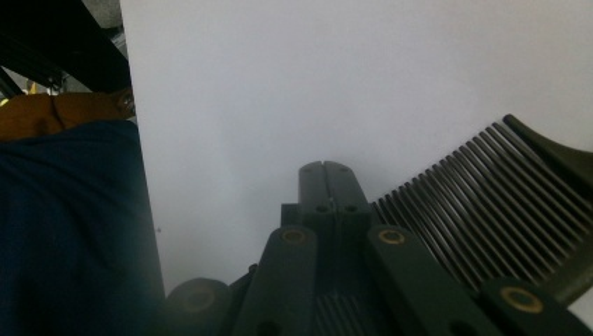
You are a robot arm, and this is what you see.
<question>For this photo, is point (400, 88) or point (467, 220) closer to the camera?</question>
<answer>point (467, 220)</answer>
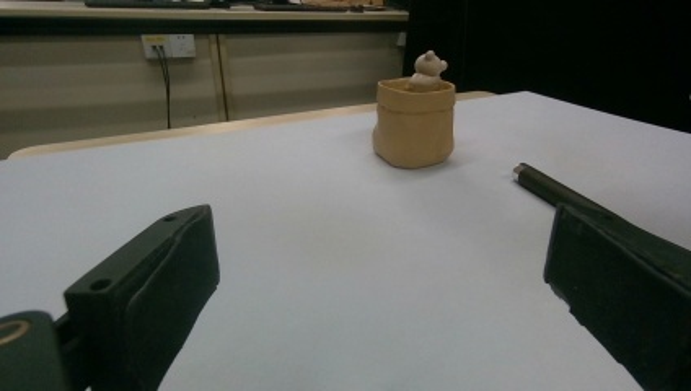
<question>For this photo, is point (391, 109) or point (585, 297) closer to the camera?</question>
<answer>point (585, 297)</answer>
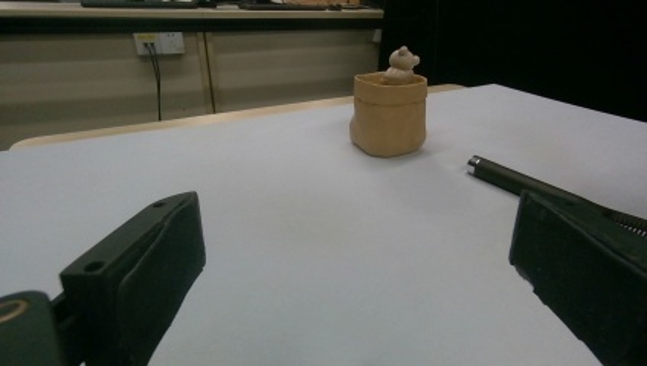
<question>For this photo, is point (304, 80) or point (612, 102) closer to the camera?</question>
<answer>point (612, 102)</answer>
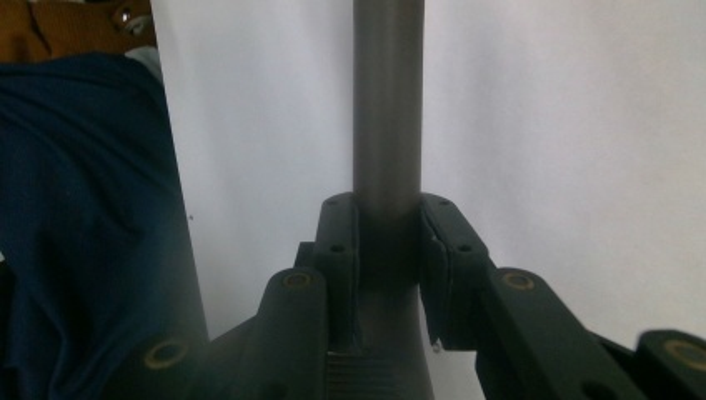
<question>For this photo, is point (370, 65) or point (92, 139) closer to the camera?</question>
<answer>point (370, 65)</answer>
